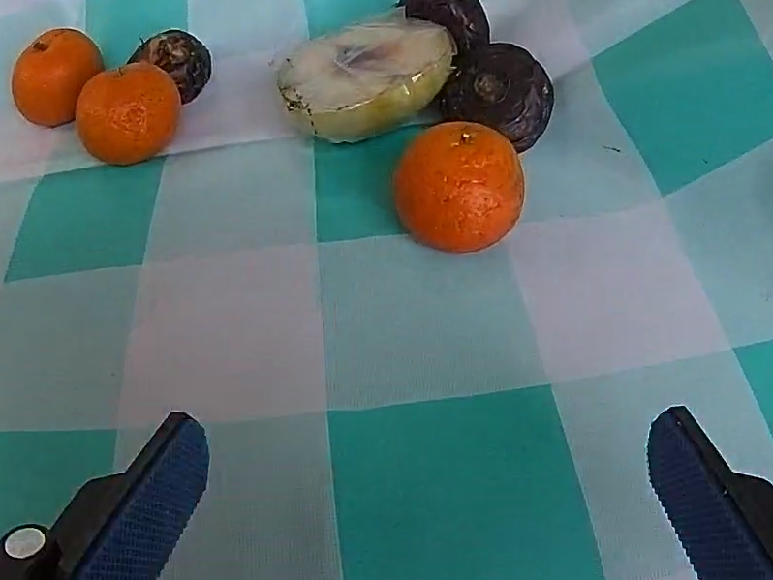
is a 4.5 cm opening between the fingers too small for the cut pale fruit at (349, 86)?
yep
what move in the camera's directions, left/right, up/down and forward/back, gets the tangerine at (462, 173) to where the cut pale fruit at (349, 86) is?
3.5 cm left, then 3.3 cm up, then 2.9 cm forward
